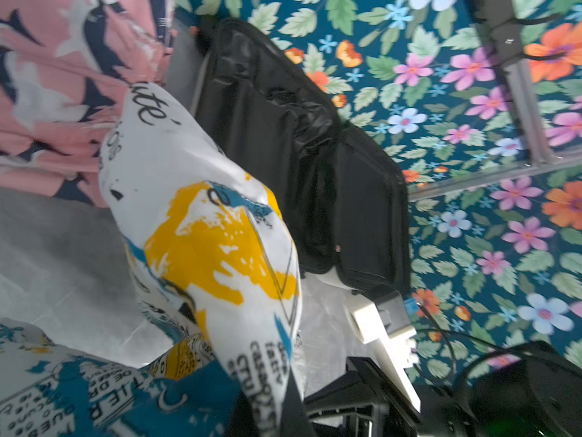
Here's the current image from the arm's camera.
Work out how far the spot at pixel (200, 28) is from the camera's viewpoint. A rough figure will do. Answer in a sentence. It's 46 cm away.
Which one is closer up, the spot at pixel (543, 337) or the spot at pixel (320, 364)? Tell me briefly. Looks like the spot at pixel (320, 364).
How far back from the lens is the spot at pixel (172, 220)? A rough figure will do. Tell me briefly. Around 9 cm.
Depth to the spot at pixel (505, 420), please. A rough figure will do. Tell me briefly. Looks like 20 cm.
The spot at pixel (127, 55) or the spot at pixel (439, 256), farther from camera? Answer in a sentence. The spot at pixel (439, 256) is further.
